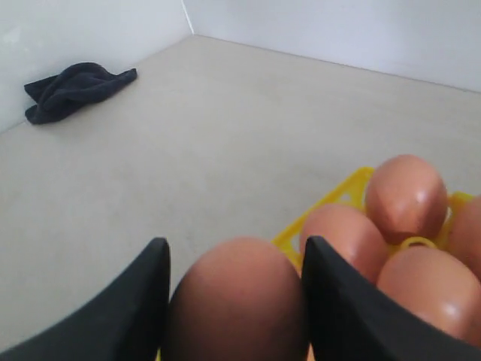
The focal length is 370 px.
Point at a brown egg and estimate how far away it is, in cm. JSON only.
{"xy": [237, 301], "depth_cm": 9.2}
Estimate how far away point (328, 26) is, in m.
0.48
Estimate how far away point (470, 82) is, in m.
0.36
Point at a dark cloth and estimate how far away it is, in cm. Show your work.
Position in the image: (76, 86)
Edge pixels: (69, 67), (86, 105)
Size in pixels = sqrt((86 - 69)**2 + (105 - 67)**2) = 42 px
True size ~ 8.0 cm
Distance from the camera = focal length * true size / size in pixels = 370 * 8.0 / 42 = 70.5 cm
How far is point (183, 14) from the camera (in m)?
0.80
